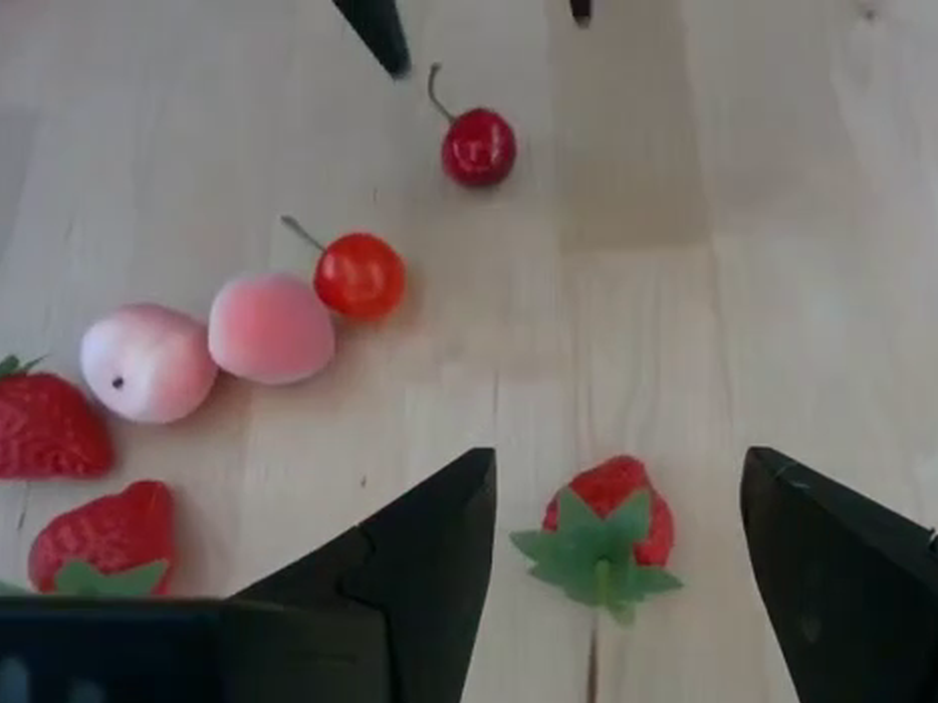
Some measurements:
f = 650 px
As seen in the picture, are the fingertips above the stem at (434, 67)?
No.
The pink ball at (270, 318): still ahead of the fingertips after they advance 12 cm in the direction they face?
No
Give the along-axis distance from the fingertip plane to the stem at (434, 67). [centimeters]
15.5 cm from the fingertips.
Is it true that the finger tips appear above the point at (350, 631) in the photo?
Yes.
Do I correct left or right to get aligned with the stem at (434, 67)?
The stem at (434, 67)? left.
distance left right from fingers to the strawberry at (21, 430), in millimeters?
Maybe 151 mm to the left.
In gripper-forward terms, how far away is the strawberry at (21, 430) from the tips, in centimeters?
Looks like 5.9 cm.
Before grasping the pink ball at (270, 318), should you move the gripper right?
No
